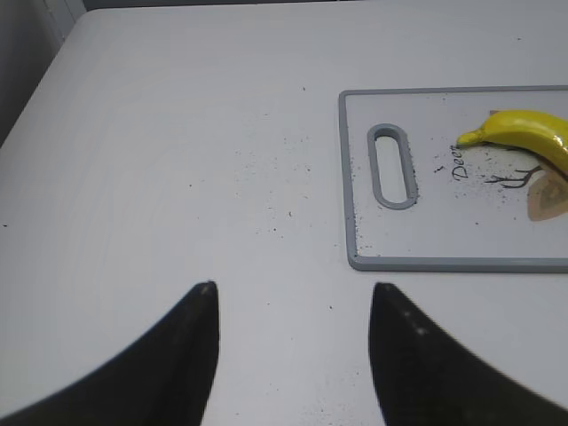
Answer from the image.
### If the banana were removed, would the number of items to the right of the gripper, from the camera's view, go down?
A: no
B: yes
B: yes

### Which side of the image, right or left, is nearer to the banana?
A: left
B: right
B: right

